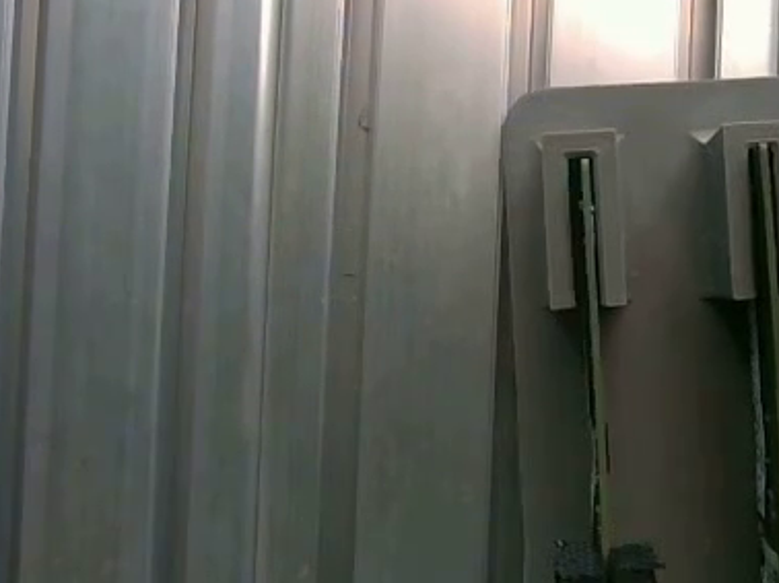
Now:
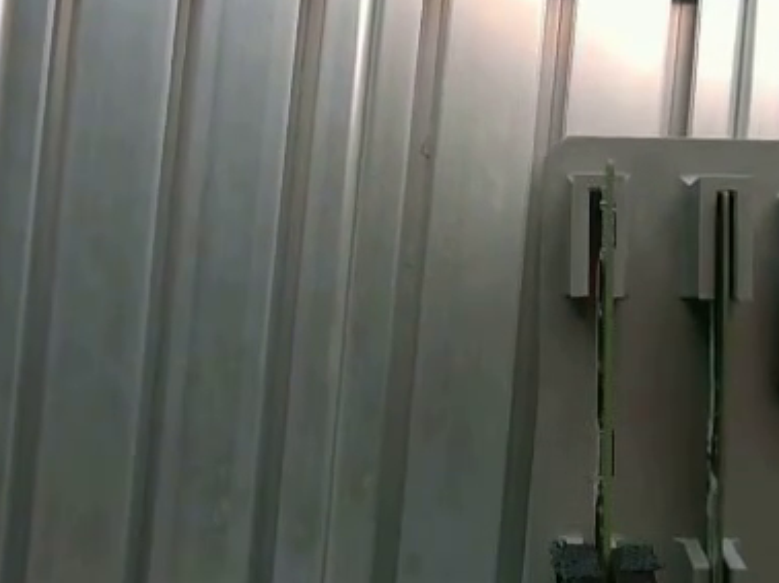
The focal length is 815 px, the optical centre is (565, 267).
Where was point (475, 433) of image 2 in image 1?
[445, 499]
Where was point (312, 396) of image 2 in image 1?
[223, 460]
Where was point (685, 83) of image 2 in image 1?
[705, 15]
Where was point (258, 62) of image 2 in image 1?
[130, 13]
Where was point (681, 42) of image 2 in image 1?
out of view
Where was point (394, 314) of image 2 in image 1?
[329, 343]
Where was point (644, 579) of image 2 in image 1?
on the gripper
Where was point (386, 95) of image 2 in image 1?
[305, 50]
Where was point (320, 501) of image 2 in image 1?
out of view
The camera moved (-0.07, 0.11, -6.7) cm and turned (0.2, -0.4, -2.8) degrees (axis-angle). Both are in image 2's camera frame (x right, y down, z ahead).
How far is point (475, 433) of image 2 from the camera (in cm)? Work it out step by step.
In image 1: (445, 499)
Lens distortion: small
With the camera's turn undone = (445, 499) rotated by (-0.2, 0.4, 2.8) degrees = (439, 496)
Disparity in y = 496 - 433 = 63 px
Pixels from centre = 496 - 267 = 229 px
Depth = (focal length · move down - pixels from centre · move ahead) / disparity = (815 · 0.11 - 229 · (-6.7)) / 63 = (89.65 - (-1534.3)) / 63 = 1623.95 / 63 = 25.8 cm
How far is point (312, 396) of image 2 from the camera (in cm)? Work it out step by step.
In image 1: (223, 460)
Lens distortion: small
With the camera's turn undone = (223, 460) rotated by (-0.2, 0.4, 2.8) degrees = (220, 446)
Disparity in x = 220 - 312 = -92 px
Pixels from centre = 220 - 565 = -345 px
Depth = (focal length · move right - pixels from centre · move ahead) / disparity = (815 · (-0.07) - (-345) · (-6.7)) / (-92) = (-57.05 - 2311.5) / (-92) = -2368.55 / (-92) = 25.7 cm
